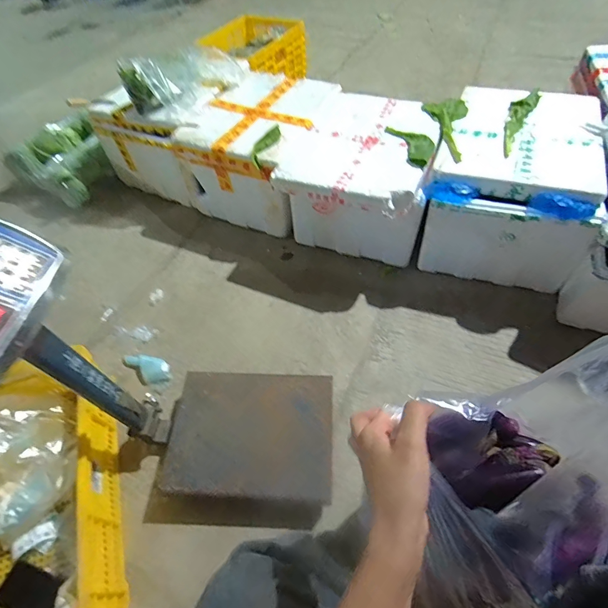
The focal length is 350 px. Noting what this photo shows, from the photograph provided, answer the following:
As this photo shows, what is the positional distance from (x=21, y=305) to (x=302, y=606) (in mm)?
511

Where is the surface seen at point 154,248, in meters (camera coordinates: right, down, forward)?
(-0.611, -0.226, 1.449)

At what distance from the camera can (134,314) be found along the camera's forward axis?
1216 mm

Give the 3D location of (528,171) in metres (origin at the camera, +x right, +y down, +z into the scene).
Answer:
(0.636, -0.375, 1.001)

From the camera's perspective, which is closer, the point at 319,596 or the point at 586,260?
the point at 319,596

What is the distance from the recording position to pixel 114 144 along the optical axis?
150.8 centimetres

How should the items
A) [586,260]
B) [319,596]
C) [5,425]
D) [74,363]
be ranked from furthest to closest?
[586,260]
[5,425]
[74,363]
[319,596]

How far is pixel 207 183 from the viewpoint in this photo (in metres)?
1.367

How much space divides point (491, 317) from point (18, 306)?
1.247 m

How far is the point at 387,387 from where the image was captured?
101.8cm

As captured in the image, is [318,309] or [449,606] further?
[318,309]

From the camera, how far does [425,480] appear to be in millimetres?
261

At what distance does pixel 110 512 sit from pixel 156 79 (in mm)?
1377

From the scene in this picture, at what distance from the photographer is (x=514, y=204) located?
97.3 centimetres

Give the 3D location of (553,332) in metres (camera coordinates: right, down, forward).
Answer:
(0.784, 0.088, 1.111)

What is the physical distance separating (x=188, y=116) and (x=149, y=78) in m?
0.169

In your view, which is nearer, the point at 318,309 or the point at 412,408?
the point at 412,408

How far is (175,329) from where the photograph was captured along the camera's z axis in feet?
3.814

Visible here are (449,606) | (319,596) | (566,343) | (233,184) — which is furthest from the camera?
(233,184)

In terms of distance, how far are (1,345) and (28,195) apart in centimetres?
175.0

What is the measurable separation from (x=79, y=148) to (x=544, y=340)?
6.796 feet

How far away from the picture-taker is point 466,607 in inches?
19.58

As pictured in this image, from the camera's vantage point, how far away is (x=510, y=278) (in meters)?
1.157
